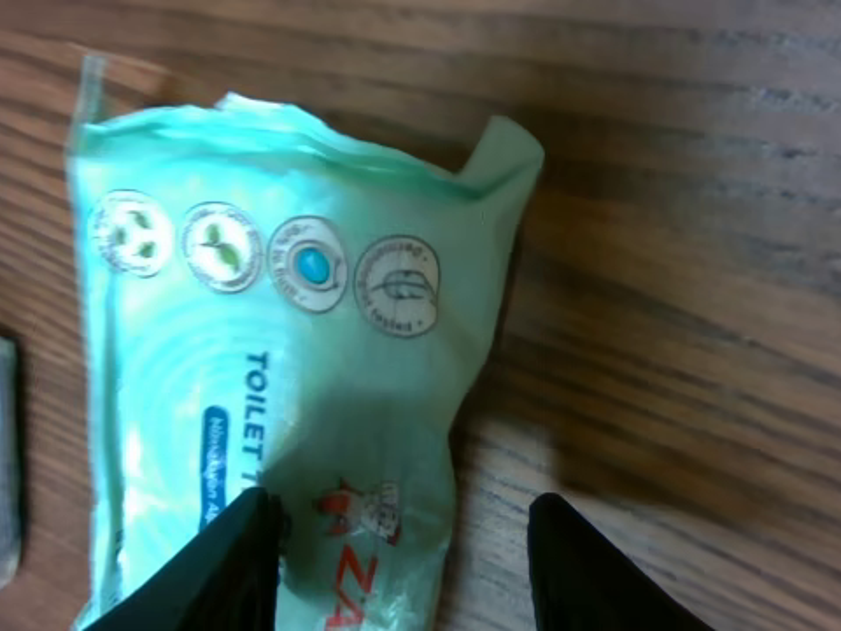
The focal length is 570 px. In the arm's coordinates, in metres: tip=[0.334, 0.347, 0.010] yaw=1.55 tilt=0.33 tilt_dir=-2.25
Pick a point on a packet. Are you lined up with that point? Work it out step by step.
Packet: at (293, 256)
Where the gripper would land: (417, 521)
Offset right in the image ~ -0.018 m
Offset up in the image ~ 0.044 m
Image right, in the arm's axes = (cos(yaw), sin(yaw)) = (cos(1.55), sin(1.55)) = (0.021, 1.000)
Image up, in the arm's axes = (-sin(yaw), cos(yaw)) = (-1.000, 0.021)
Move = offset right * image right + offset up * image up = -0.018 * (0.021, 1.000) + 0.044 * (-1.000, 0.021) = (-0.044, -0.017) m
Target = tip + move = (0.334, 0.347) + (-0.044, -0.017) = (0.290, 0.330) m
Distance to move = sqrt((-0.044)**2 + (-0.017)**2) = 0.047 m
Lined up (within 0.02 m)? 0.047 >= 0.02, so no
